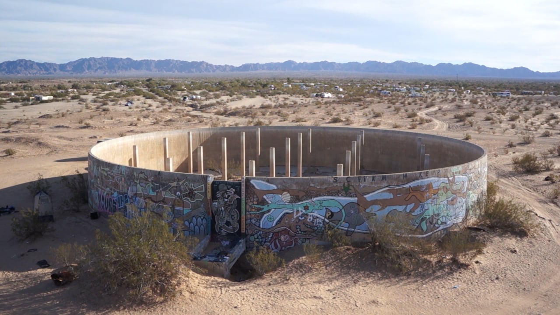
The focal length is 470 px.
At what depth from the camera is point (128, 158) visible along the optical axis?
17.6 m

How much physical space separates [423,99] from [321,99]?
11.7m

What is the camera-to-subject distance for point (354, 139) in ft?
66.6

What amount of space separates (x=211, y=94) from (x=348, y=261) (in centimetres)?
5095

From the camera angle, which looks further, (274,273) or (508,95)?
(508,95)

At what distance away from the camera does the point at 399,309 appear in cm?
897

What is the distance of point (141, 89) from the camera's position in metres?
62.2

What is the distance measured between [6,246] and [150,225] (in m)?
5.22

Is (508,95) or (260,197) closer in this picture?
(260,197)

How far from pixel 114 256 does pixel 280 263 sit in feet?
12.0

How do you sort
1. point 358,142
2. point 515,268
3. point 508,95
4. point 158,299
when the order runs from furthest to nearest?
1. point 508,95
2. point 358,142
3. point 515,268
4. point 158,299

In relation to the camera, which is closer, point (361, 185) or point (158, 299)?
point (158, 299)

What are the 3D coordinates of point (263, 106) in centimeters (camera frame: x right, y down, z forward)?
(-159, -500, 4606)

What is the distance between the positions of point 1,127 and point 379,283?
32545 millimetres

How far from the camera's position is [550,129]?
106 feet

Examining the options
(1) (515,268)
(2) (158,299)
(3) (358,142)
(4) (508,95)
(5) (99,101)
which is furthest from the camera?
(4) (508,95)

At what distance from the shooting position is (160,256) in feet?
30.0

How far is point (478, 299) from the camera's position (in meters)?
9.44

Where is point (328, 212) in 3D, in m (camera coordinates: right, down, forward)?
(1.15, 1.31, 11.25)

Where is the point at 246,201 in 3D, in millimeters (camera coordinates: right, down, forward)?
(-791, 1043, 11352)

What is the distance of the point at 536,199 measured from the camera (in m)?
16.3

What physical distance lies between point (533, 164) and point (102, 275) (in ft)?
57.4

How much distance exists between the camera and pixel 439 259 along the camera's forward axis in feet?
35.9
